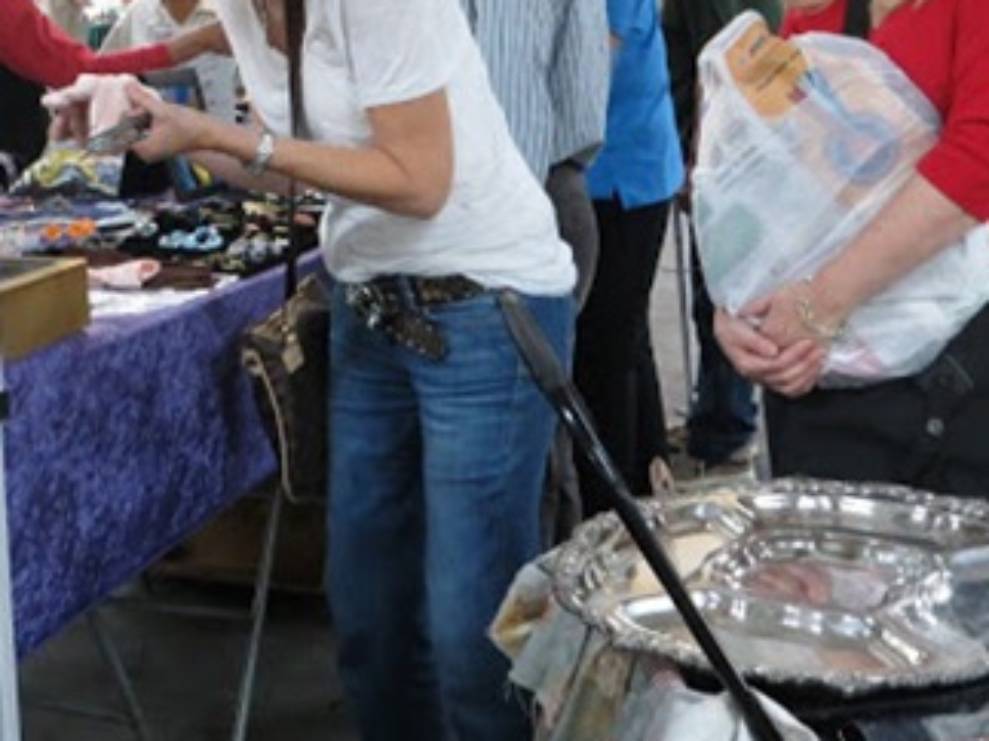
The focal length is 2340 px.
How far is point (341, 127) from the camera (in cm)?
244.8
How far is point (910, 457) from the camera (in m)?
2.28
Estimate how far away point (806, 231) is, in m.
2.29
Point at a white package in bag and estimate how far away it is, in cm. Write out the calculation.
Pixel: (822, 188)
Edge pixels: (727, 26), (923, 365)
Size in pixels = sqrt((923 - 727)**2 + (365 - 26)**2) = 392 px
True size ~ 38.3 cm
Distance = focal length * true size / size in pixels = 2340 * 38.3 / 392 = 228.6 cm
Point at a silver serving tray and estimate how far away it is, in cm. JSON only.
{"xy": [837, 583], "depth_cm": 199.2}
